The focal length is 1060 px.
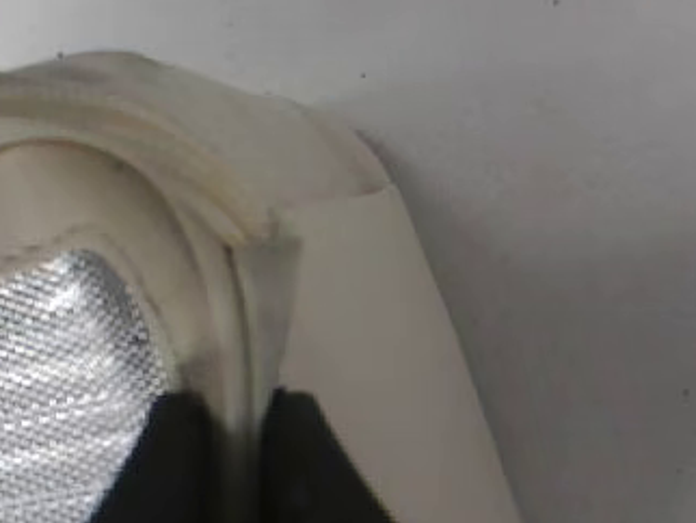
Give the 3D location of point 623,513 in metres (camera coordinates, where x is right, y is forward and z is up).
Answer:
(0.064, 0.257, -0.059)

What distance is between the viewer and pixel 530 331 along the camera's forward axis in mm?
256

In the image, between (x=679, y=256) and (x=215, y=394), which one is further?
(x=679, y=256)

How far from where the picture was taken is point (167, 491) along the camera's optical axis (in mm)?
94

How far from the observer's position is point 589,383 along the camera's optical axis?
25.5 centimetres

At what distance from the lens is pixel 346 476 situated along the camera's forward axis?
3.87 inches

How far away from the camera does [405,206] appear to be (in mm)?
258

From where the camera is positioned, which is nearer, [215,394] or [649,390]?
[215,394]

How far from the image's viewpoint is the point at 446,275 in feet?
0.85

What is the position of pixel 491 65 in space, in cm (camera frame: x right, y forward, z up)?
(3.3, 24.9, 4.5)

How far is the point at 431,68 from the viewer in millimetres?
252

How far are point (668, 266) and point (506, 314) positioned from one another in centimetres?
3.7

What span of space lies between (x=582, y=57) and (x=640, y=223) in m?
0.04

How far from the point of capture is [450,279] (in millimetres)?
258

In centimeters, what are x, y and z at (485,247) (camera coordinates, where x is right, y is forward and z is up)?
(3.2, 25.5, 0.3)

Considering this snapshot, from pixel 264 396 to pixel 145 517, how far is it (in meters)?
0.03

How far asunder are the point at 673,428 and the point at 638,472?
1.3 cm

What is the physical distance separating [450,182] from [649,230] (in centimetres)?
4.5

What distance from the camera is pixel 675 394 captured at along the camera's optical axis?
25.1cm

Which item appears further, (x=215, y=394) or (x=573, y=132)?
(x=573, y=132)
